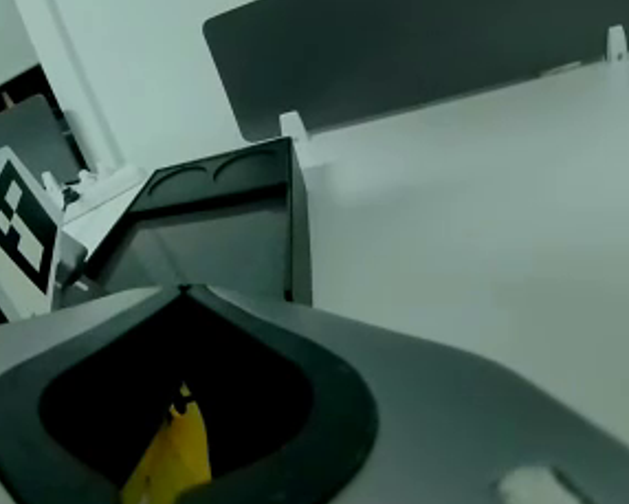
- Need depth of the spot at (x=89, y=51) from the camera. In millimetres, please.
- Its depth is about 526 millimetres.
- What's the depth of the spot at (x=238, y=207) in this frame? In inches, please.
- That's 13.3 inches.
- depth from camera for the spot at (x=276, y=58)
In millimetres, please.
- Depth: 472 millimetres.
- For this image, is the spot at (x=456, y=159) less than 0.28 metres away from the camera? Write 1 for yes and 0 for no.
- 0
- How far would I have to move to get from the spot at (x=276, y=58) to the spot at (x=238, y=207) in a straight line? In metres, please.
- Somewhere around 0.292 metres.
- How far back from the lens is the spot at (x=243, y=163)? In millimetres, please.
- 385 millimetres, roughly.
